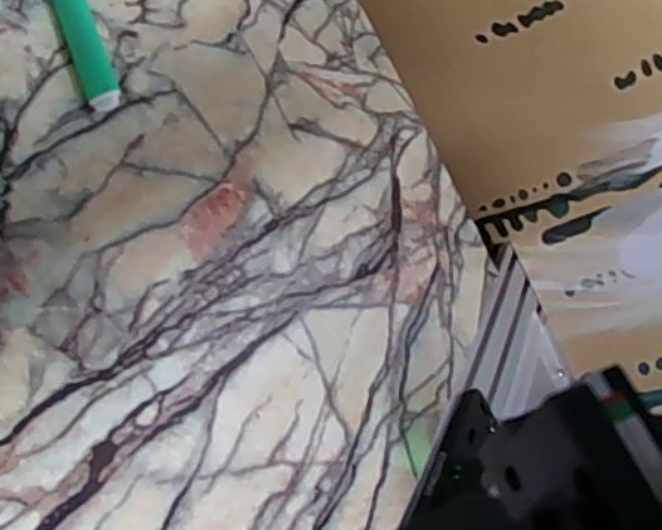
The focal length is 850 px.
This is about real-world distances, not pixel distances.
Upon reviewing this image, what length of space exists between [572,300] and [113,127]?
536 millimetres

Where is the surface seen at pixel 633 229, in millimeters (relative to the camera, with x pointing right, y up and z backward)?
(276, 29, -737)

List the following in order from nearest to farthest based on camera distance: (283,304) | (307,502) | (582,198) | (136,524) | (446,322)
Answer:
(136,524), (307,502), (283,304), (446,322), (582,198)

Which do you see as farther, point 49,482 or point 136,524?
point 136,524

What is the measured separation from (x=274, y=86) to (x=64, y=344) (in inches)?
9.70

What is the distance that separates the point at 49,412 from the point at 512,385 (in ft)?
1.510

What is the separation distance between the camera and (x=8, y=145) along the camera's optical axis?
32.1 cm

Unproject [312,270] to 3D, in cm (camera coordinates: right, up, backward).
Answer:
(-1.1, -0.3, -48.5)

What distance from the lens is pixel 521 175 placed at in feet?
2.454

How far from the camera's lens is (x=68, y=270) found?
33.2 centimetres

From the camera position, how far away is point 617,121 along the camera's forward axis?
69.6 cm

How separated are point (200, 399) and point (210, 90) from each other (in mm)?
174

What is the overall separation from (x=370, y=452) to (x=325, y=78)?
0.252 m

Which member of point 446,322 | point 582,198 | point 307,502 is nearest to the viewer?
point 307,502

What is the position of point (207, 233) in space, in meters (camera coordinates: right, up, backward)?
(-0.061, 0.015, -0.415)

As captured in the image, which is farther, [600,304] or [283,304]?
[600,304]

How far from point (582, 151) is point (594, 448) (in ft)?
2.059

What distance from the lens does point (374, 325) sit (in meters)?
0.524

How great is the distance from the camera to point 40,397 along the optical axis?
11.90 inches

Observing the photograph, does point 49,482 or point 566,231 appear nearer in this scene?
point 49,482

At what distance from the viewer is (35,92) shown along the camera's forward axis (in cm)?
34.2

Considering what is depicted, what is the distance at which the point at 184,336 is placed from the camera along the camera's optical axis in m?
0.379

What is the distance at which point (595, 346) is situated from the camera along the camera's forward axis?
2.643 feet
